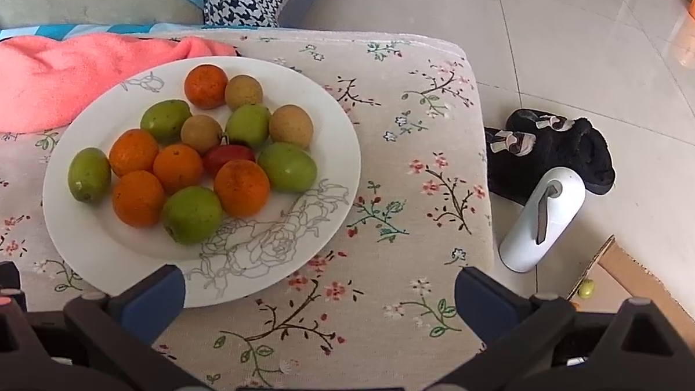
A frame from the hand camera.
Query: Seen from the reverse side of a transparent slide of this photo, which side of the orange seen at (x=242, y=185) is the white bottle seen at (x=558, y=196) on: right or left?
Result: left
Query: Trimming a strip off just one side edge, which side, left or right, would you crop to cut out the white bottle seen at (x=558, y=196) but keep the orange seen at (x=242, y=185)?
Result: right
